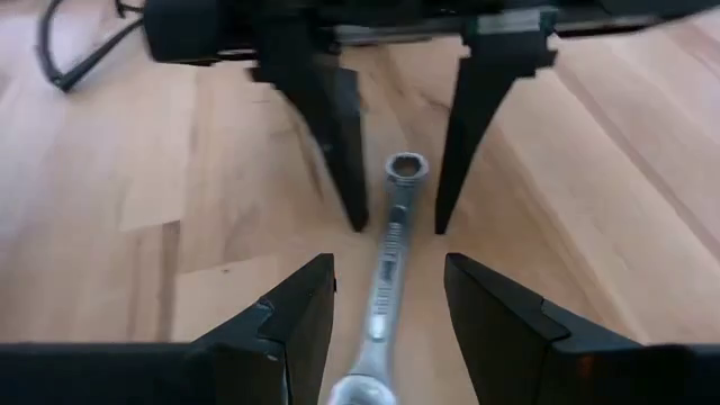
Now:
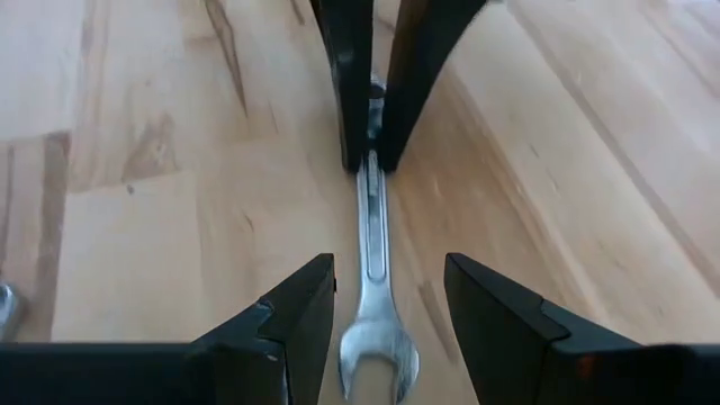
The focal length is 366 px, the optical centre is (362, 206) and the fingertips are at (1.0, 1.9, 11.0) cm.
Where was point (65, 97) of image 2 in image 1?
[177, 192]
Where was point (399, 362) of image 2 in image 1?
out of view
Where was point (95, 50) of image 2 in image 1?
[199, 150]
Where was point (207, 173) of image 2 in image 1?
[288, 257]
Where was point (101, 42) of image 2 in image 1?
[204, 144]
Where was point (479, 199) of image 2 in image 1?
[542, 278]
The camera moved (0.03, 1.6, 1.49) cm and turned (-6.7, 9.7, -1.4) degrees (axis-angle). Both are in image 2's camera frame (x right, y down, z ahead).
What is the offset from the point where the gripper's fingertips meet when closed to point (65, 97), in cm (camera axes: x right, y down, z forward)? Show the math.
Match in image 1: (177, 192)
Lens distortion: small
Without the rotation = (177, 192) rotated by (6.7, -9.7, 1.4) degrees = (89, 139)
Shift in y = 139 − 97 = 42 px
Pixels from centre = 139 − 206 = -67 px
Depth = (focal length × move down − pixels from centre × move ahead) / shift = (366 × 1.6 − (-67) × 1.49) / 42 = (585.6 − (-99.83)) / 42 = 685.43 / 42 = 16.3 cm
Right of the camera ≈ -13.5 cm
Down from the camera ≈ -4.9 cm
From the fingertips = (right, down, depth) − fingertips = (-13.5, -4.9, 16.3) − (1.0, 1.9, 11.0) = (-14.5, -6.8, 5.3) cm
Between the fingers? no
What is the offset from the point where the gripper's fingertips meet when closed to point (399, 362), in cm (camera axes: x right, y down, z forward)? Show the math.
Match in image 1: out of view, so can't triangulate
Estimated depth ≈ 11.4 cm
Right of the camera = (x − centre x) × depth / focal length = (399 − 362) × 11.4 / 366 = 1.2 cm
Down from the camera = (y − centre y) × depth / focal length = (362 − 206) × 11.4 / 366 = 4.9 cm
From the fingertips = (right, down, depth) − fingertips = (1.2, 4.9, 11.4) − (1.0, 1.9, 11.0) = (0.2, 3.0, 0.4) cm
Between the fingers? no
